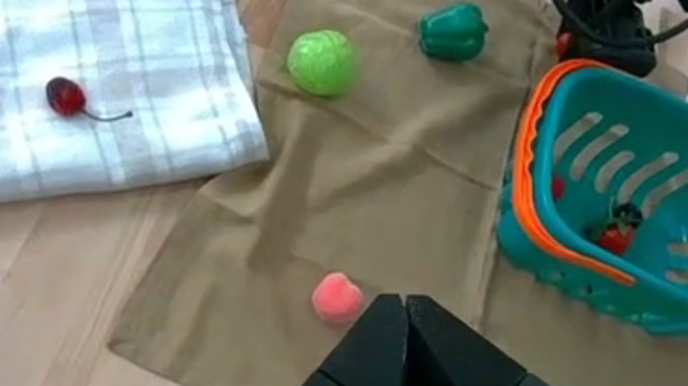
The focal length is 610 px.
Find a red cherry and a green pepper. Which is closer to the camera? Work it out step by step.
Red cherry: pixel (64, 92), depth ≈ 36.8 cm
Green pepper: pixel (452, 27), depth ≈ 49.5 cm
Depths: 36.8 < 49.5
Closer to the camera: red cherry
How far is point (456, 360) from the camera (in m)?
0.078
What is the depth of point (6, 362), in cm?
33.9
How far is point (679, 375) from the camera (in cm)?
50.1
